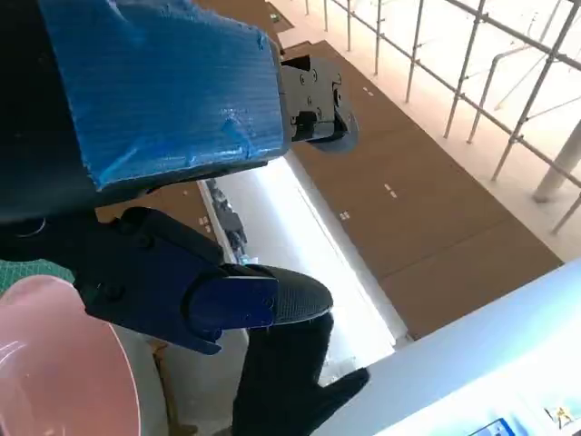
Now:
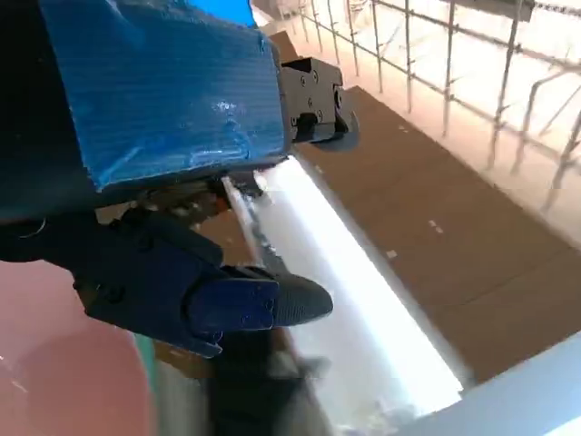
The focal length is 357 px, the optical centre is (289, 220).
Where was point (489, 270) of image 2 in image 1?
[435, 235]
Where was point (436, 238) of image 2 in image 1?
[389, 202]
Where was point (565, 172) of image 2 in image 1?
[513, 146]
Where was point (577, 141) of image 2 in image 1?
[528, 117]
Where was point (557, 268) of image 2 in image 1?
[495, 236]
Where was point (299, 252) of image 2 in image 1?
[254, 210]
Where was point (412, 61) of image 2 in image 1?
[382, 19]
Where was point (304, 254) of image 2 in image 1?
[260, 212]
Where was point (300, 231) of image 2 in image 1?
[257, 188]
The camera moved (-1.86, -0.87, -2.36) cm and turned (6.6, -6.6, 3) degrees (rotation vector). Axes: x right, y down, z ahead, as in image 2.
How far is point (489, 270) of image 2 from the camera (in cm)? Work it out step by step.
Match in image 1: (435, 235)
Lens distortion: small
With the camera's turn undone = (435, 235) rotated by (-6.6, 6.6, -3) degrees = (489, 269)
Disparity in y = 269 − 270 = -1 px, too small to triangulate
Estimated depth ≈ 182.6 cm
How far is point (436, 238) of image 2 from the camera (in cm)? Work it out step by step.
Match in image 1: (389, 202)
Lens distortion: small
With the camera's turn undone = (389, 202) rotated by (-6.6, 6.6, -3) degrees = (435, 237)
Disparity in x = 435 − 436 = -1 px, too small to triangulate
Estimated depth ≈ 202.8 cm
